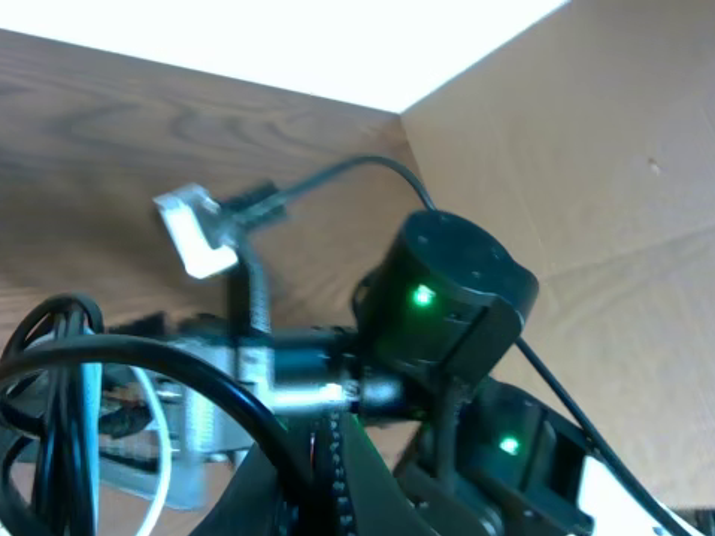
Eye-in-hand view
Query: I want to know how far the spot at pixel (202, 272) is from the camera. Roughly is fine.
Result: around 22 cm
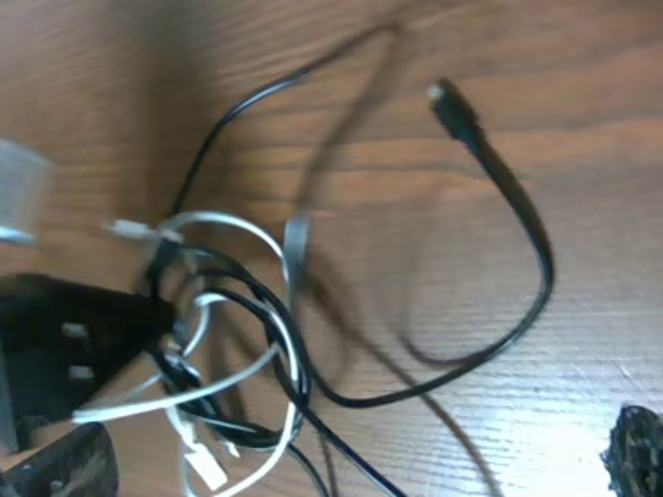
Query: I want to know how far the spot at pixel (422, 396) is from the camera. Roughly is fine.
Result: around 28 cm
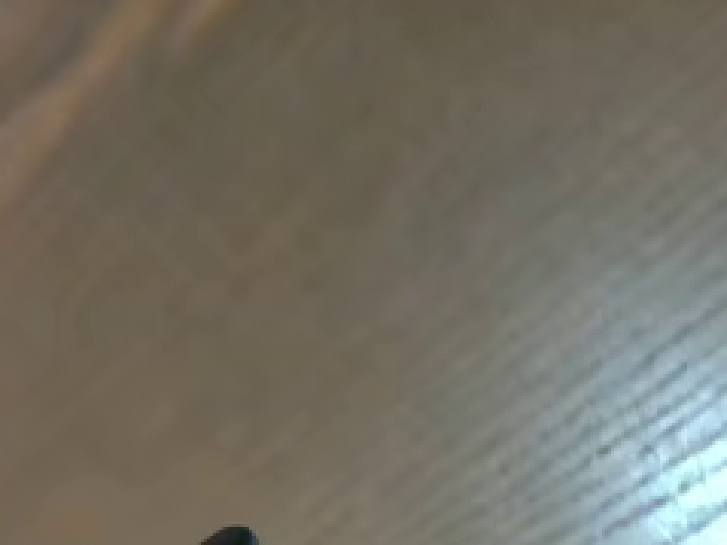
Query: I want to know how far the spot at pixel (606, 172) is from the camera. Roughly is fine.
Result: around 19 cm
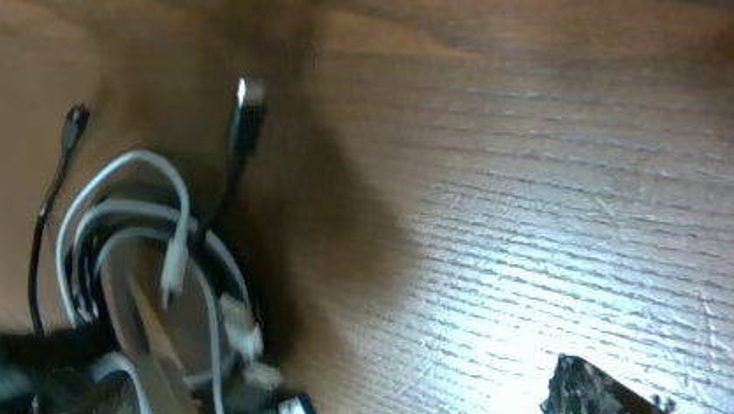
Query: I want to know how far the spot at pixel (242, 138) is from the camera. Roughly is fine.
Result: around 22 cm
